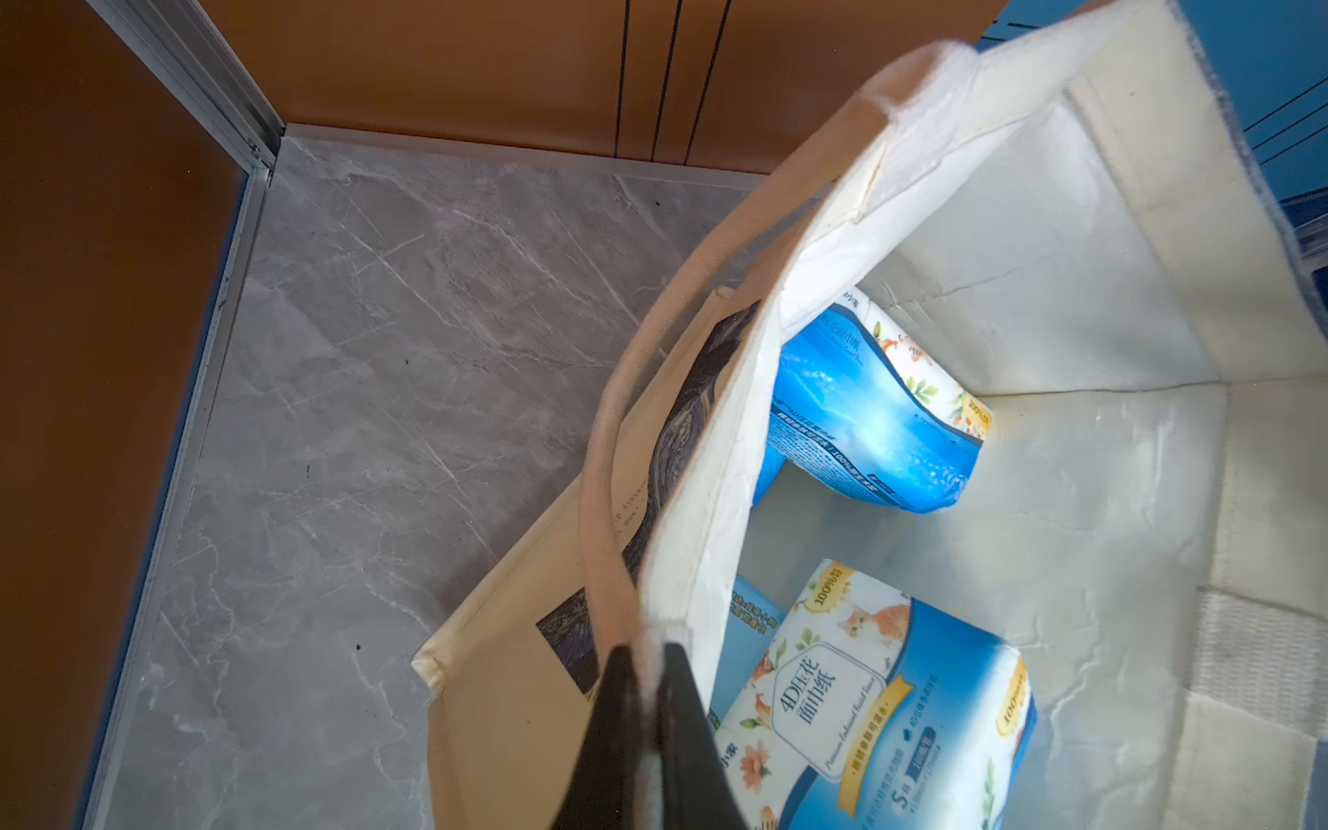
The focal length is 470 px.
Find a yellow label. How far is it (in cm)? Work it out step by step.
Pixel: (1007, 721)
Opposite edges: (1002, 736), (1026, 669)
Span in the image = √((1026 - 1002)² + (736 - 669)²) = 71 px
Physical span ≈ 2.7 cm
Distance = focal length · physical span / span in the image = 470 · 2.7 / 71 = 17.9 cm
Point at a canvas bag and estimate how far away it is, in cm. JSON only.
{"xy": [1044, 211], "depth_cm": 18.5}
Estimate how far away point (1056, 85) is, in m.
0.15
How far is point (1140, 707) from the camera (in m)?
0.20
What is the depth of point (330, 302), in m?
0.39
